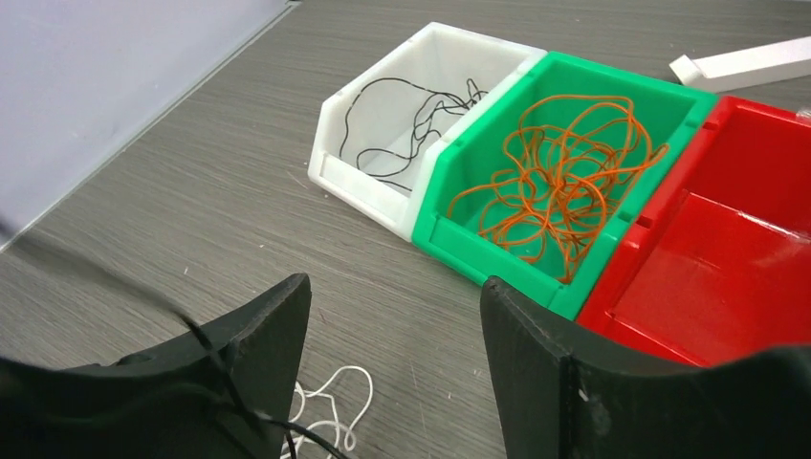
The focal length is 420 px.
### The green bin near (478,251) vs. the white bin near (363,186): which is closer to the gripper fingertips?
The green bin.

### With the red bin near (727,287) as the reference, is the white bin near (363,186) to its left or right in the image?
Left.

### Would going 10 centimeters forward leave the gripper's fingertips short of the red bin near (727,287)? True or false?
False.

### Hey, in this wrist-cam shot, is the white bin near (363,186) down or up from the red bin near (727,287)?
Up.

